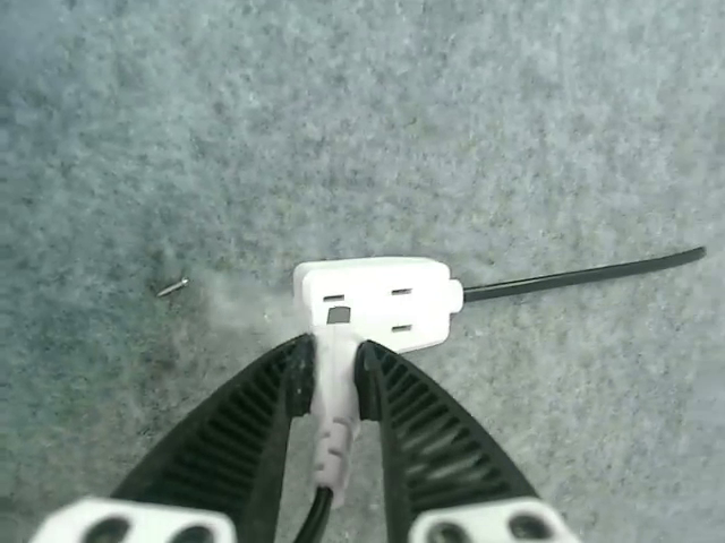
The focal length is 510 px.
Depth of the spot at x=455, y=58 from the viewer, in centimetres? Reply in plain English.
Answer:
Depth: 18.0 cm.
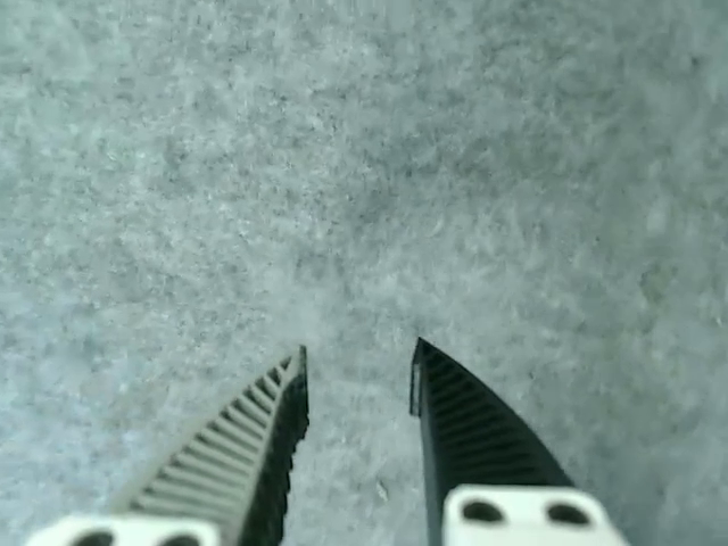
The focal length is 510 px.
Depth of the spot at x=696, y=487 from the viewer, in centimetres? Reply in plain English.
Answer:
Depth: 21.3 cm.
